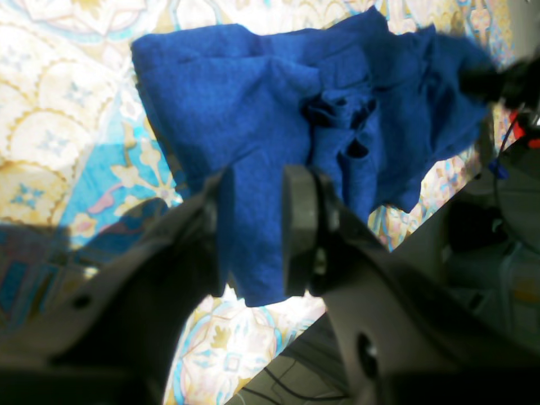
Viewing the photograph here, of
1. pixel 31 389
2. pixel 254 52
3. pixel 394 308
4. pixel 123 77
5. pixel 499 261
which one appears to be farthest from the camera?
pixel 499 261

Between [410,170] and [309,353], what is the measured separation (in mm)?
230

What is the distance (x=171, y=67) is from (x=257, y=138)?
0.201 ft

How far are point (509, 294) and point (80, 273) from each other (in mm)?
2720

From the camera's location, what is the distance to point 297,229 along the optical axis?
8.9cm

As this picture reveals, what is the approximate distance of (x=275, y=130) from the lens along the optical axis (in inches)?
7.78

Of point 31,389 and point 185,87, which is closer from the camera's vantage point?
point 31,389

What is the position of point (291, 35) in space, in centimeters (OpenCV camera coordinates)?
(1.6, -12.7, 23.3)

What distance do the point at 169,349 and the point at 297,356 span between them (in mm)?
333

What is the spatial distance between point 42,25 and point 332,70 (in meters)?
0.183

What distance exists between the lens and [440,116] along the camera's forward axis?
0.346m

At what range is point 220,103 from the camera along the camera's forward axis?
17.4 cm

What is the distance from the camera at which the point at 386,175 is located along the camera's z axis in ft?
0.995

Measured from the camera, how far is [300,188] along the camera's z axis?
9.4 cm

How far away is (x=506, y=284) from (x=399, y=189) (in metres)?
2.416

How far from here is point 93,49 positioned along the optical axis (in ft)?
0.532

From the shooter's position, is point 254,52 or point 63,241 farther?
point 254,52

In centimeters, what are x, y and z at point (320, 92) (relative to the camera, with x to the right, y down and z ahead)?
(3.7, -7.9, 22.1)

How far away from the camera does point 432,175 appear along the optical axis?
0.401 m

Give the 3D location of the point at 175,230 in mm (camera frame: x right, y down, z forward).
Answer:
(-26, 8, 84)

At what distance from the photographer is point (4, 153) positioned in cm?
14.2

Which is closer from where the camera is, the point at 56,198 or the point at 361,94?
the point at 56,198

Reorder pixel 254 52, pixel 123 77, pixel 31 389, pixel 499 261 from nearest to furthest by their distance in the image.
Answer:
pixel 31 389 < pixel 123 77 < pixel 254 52 < pixel 499 261
